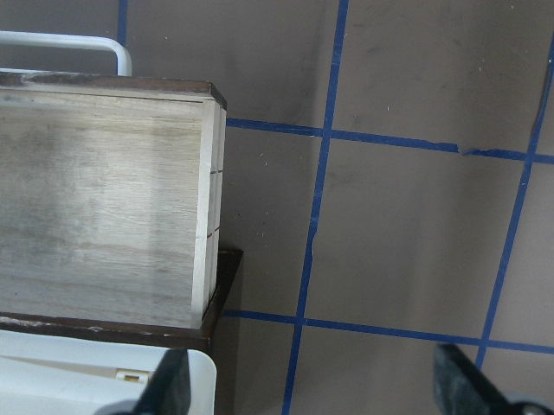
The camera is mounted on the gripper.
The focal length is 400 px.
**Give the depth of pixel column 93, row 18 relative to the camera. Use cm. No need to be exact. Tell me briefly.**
From where the picture was taken, pixel column 93, row 18 is about 45 cm away.

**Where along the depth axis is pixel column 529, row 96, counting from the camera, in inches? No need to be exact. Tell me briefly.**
The estimated depth of pixel column 529, row 96 from the camera is 18 in.

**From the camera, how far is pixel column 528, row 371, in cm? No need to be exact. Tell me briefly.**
Relative to the camera, pixel column 528, row 371 sits at a depth of 52 cm.

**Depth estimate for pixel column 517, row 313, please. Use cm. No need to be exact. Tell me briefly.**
Along the camera's viewing axis, pixel column 517, row 313 is 51 cm out.

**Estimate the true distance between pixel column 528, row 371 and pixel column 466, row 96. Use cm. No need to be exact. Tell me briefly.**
Pixel column 466, row 96 lies at a distance from pixel column 528, row 371 of about 36 cm.

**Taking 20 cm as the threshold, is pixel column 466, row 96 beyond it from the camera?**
yes

